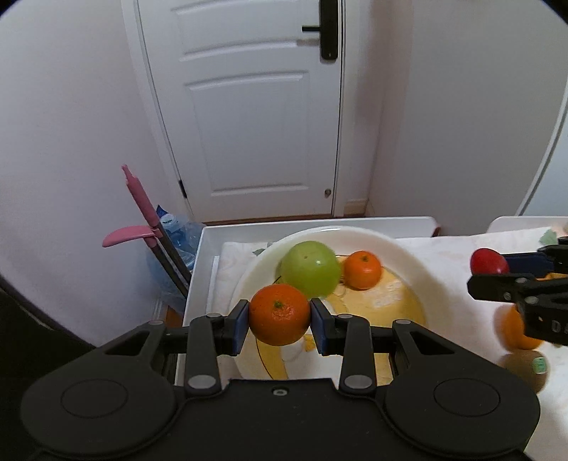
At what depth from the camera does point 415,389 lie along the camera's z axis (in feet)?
0.175

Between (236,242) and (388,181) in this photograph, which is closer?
(236,242)

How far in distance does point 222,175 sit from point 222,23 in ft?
2.336

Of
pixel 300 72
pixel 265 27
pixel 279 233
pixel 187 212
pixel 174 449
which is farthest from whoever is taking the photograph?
pixel 187 212

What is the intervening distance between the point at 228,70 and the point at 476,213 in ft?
3.164

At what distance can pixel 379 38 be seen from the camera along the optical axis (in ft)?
2.413

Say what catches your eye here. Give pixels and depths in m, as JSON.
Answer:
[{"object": "orange", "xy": [280, 314], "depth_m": 0.132}, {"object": "plate", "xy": [383, 244], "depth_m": 0.264}, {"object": "green apple", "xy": [309, 267], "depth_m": 0.220}]

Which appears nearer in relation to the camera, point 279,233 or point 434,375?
point 434,375

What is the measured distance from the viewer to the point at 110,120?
689 millimetres

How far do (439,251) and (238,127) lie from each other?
985 mm

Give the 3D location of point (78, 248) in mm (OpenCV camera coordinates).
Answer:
(-553, 5, 575)

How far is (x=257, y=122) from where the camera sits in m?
1.028

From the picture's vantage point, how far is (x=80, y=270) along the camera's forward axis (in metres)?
0.579

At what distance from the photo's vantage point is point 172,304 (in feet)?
2.823

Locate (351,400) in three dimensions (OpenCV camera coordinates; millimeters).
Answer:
(17, 37, 55)

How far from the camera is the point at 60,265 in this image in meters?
0.497

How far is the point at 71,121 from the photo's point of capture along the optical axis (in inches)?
19.59

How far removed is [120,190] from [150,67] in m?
0.519
